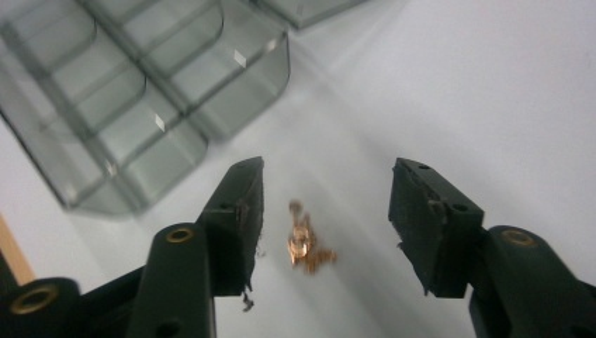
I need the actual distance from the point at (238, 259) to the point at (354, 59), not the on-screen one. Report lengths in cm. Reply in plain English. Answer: Straight-line distance, the point at (238, 259) to the point at (354, 59): 15.7 cm.
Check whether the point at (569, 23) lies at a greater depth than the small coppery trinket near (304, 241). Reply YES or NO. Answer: YES
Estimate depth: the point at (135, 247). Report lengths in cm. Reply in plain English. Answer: The z-distance from the camera to the point at (135, 247) is 16.0 cm.
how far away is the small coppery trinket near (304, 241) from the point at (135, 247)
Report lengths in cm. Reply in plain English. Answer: From the point at (135, 247) to the small coppery trinket near (304, 241) it is 8.9 cm.
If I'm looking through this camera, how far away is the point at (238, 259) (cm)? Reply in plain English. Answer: The depth of the point at (238, 259) is 7.4 cm.
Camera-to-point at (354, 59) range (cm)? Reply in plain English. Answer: From the viewpoint of this photo, the point at (354, 59) is 19.2 cm away.
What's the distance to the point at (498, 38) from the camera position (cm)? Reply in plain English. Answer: The photo places the point at (498, 38) at a depth of 19.4 cm.
